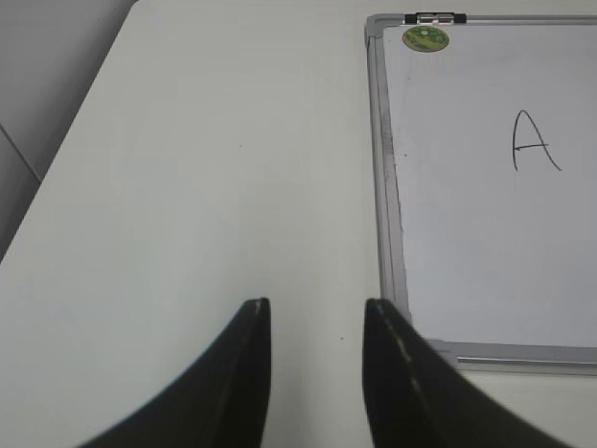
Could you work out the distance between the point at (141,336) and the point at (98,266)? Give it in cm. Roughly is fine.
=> 8 cm
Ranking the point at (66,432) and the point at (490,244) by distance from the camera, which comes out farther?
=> The point at (490,244)
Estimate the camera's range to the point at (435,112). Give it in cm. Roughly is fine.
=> 51 cm
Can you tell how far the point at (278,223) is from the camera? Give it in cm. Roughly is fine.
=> 43 cm
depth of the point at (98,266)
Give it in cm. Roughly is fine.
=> 41 cm
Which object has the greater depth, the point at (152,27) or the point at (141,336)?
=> The point at (152,27)
